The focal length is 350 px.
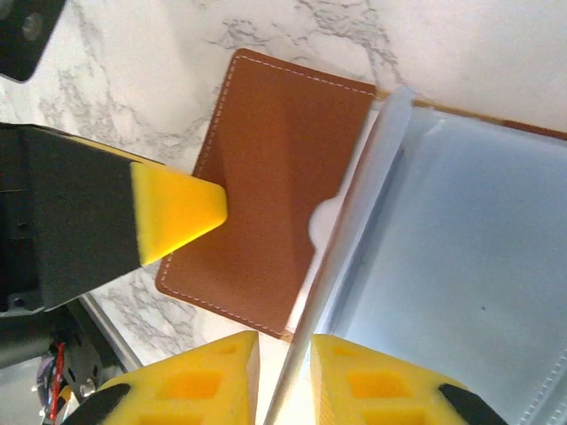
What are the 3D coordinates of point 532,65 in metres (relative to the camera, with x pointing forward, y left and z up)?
(0.093, -0.067, 0.040)

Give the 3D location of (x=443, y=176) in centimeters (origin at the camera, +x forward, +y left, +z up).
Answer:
(10.7, -5.0, 1.2)

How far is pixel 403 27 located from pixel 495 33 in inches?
1.09

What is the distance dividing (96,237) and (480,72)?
129mm

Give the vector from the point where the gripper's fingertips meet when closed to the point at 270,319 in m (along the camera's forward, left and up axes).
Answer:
(0.052, 0.006, -0.007)

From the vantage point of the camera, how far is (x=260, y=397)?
0.165 meters

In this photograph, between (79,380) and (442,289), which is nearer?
(442,289)

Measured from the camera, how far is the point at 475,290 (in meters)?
0.104

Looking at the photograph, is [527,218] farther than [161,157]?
No

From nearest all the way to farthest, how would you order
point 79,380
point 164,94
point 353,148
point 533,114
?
point 533,114
point 353,148
point 164,94
point 79,380

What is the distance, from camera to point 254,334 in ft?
0.287

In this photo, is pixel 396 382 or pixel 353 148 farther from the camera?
pixel 353 148

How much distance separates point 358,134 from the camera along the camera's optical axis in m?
0.123

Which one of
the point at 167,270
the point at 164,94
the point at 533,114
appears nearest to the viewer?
the point at 533,114

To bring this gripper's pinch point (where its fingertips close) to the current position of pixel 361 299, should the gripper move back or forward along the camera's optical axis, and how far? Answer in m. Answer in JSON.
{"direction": "forward", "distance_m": 0.033}

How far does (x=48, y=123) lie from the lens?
315 millimetres

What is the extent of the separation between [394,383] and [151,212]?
0.089 m

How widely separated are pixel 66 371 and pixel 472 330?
0.329 m

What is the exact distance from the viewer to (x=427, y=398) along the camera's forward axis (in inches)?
2.32

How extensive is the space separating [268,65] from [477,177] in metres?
0.085

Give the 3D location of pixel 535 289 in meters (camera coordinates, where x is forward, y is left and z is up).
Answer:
(0.095, -0.069, -0.020)

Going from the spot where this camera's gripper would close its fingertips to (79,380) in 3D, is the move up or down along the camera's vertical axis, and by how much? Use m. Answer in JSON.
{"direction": "down", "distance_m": 0.100}

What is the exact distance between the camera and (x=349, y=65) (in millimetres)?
126

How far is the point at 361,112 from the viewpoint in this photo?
122 mm

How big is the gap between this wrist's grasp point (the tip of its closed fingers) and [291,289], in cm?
4.6

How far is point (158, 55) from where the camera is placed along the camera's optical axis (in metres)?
0.200

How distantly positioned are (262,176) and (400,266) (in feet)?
0.202
